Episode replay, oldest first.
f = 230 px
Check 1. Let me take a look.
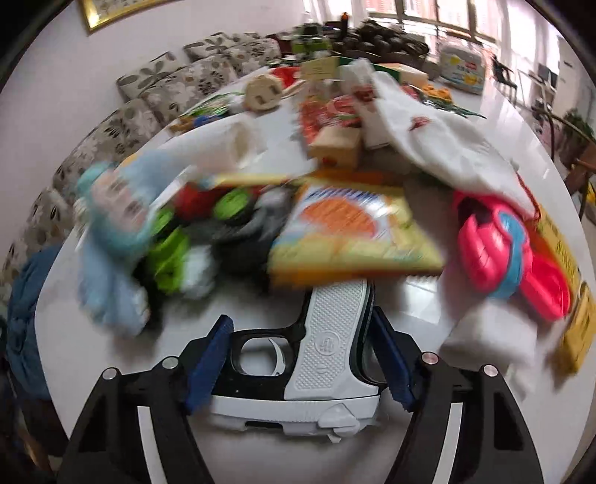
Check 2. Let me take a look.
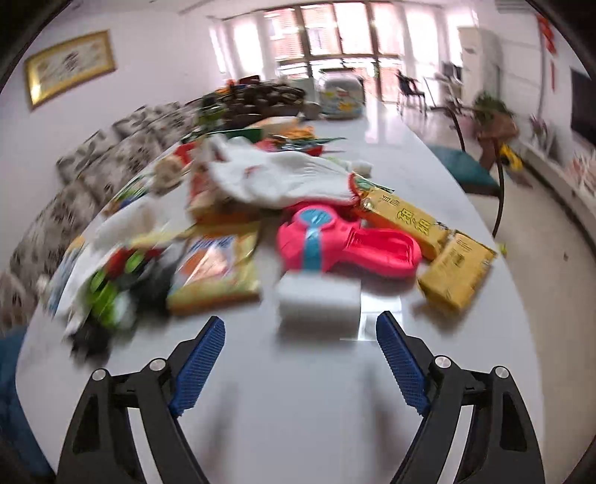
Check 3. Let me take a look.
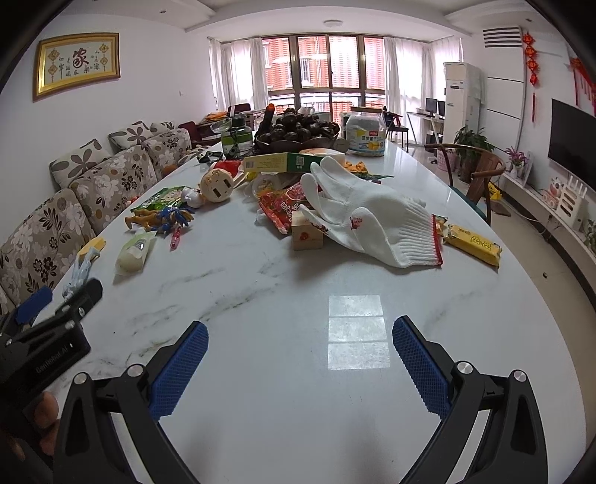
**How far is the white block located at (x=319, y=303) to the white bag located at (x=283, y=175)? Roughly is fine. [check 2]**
around 128 mm

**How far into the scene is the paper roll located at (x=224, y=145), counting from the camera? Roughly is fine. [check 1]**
around 173 mm

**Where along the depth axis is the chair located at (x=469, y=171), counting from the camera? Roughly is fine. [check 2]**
around 787 mm

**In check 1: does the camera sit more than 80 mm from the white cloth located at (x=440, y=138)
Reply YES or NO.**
YES

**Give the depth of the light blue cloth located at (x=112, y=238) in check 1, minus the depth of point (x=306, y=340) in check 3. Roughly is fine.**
-77 mm

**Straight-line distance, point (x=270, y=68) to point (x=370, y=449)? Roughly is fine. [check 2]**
around 4648 mm

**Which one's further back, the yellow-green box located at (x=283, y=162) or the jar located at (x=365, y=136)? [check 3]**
the jar

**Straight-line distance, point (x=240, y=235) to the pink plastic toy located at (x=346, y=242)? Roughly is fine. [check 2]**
around 106 mm

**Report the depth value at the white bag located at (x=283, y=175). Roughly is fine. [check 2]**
around 205 mm

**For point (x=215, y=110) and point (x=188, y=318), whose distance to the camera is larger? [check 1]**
point (x=215, y=110)

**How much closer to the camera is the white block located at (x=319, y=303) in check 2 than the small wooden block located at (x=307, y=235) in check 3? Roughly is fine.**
117 mm

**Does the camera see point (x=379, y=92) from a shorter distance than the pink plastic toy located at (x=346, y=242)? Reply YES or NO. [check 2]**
NO

